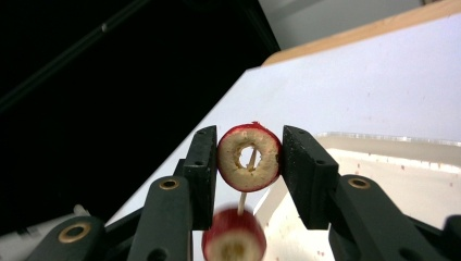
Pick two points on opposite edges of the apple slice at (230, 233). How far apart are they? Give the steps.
True size ≈ 3.1 cm
Edges: (203, 233), (263, 233)
Size in the image = 263 - 203 = 60 px
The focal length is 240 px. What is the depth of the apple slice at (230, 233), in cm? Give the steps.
Distance from the camera = focal length · true size / size in the image = 240 · 3.1 / 60 = 12.4 cm
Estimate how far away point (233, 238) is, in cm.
11.5
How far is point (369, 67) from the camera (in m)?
0.308
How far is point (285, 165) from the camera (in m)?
0.093
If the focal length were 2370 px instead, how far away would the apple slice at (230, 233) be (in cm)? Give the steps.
Distance from the camera = focal length · true size / size in the image = 2370 · 3.1 / 60 = 122.5 cm
